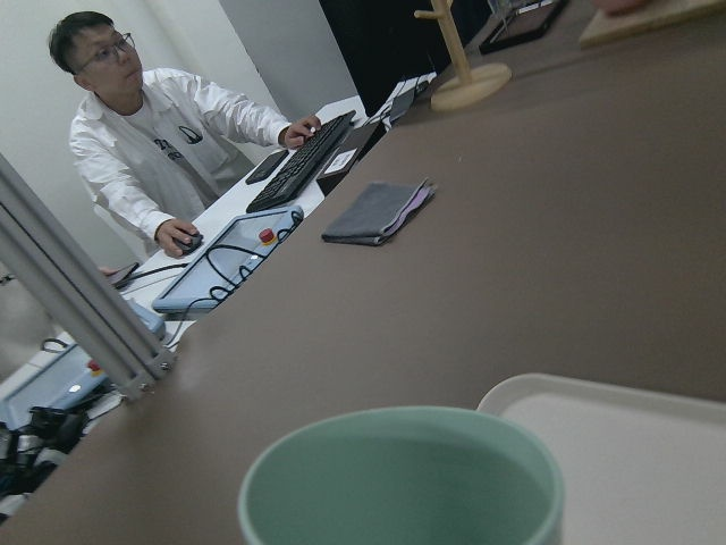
3D distance between the spot at <334, 436> and the spot at <631, 495> - 20.6 centimetres
the spot at <260, 141>/the spot at <331, 333> farther from lens - the spot at <260, 141>
line length the spot at <401, 198> to the spot at <260, 141> - 110.7 centimetres
the spot at <631, 495> to the spot at <334, 436> depth separation - 11.2 centimetres
the spot at <402, 497> range from camera - 18.2 centimetres
distant one of the spot at <401, 198>, the spot at <464, 231> - the spot at <401, 198>
